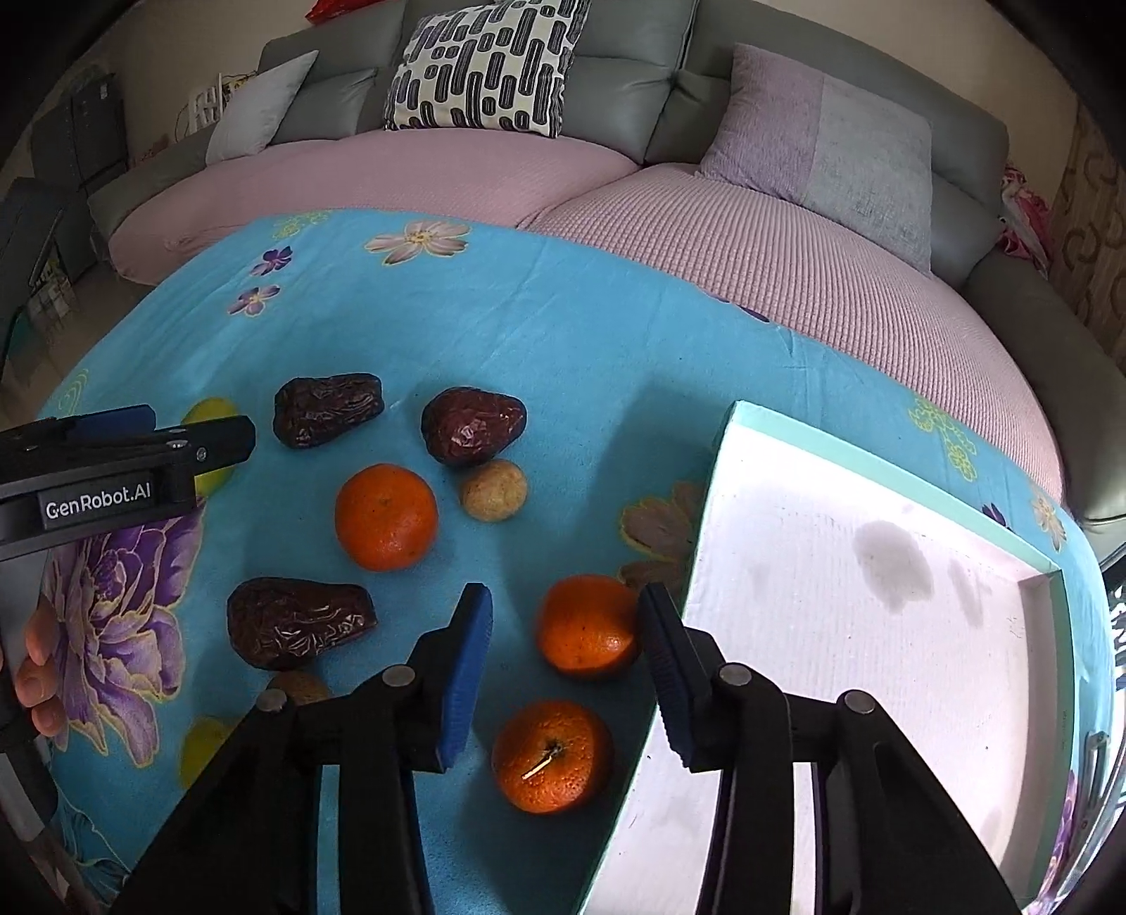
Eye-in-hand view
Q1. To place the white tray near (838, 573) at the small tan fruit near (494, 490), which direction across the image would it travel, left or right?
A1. Left

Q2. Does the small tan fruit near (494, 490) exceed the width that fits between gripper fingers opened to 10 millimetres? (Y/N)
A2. Y

